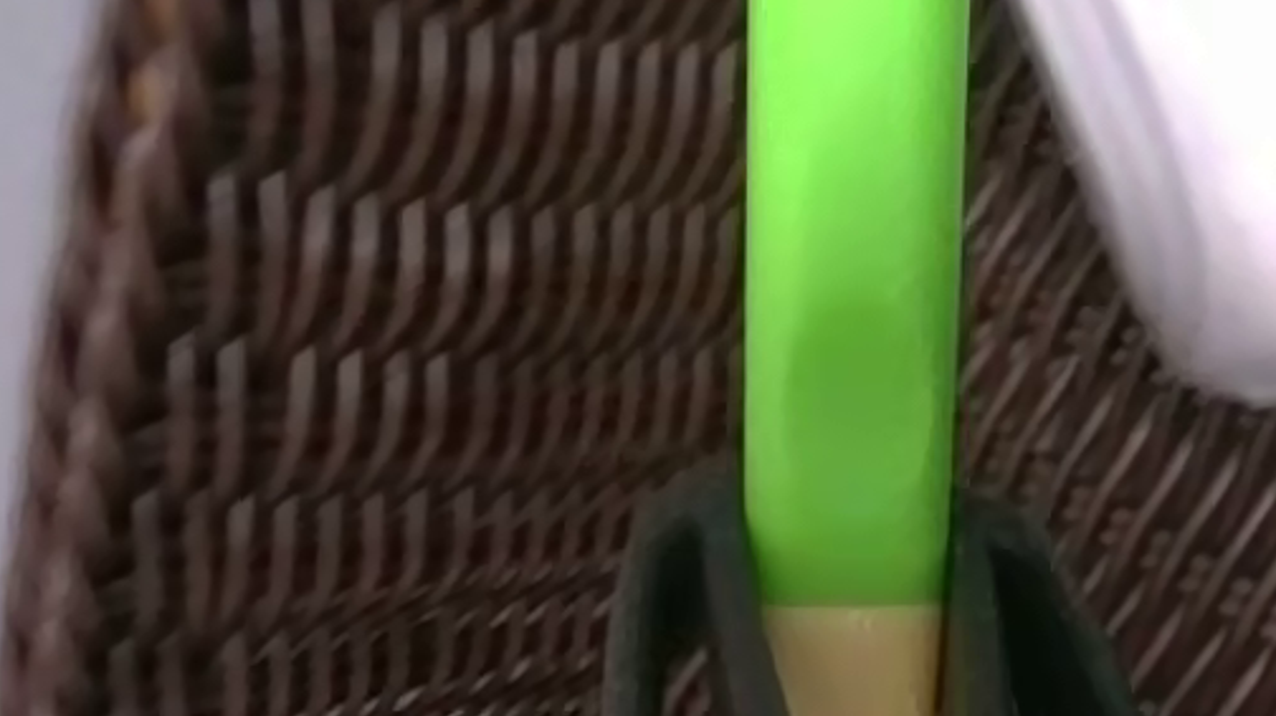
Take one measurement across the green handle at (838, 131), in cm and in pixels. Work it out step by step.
Physical size ≈ 1.4 cm
Endpoints: (747, 131), (963, 133)
Size in the image = √((963 − 747)² + (133 − 131)²) = 216 px
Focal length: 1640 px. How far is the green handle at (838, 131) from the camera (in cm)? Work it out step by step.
Depth = focal length × physical size ÷ size in the image = 1640 × 1.4 ÷ 216 = 10.6 cm
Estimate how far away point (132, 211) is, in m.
0.162
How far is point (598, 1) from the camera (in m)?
0.183
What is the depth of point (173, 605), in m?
0.193
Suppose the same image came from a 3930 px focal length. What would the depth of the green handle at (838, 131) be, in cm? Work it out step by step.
Depth = focal length × physical size ÷ size in the image = 3930 × 1.4 ÷ 216 = 25.5 cm
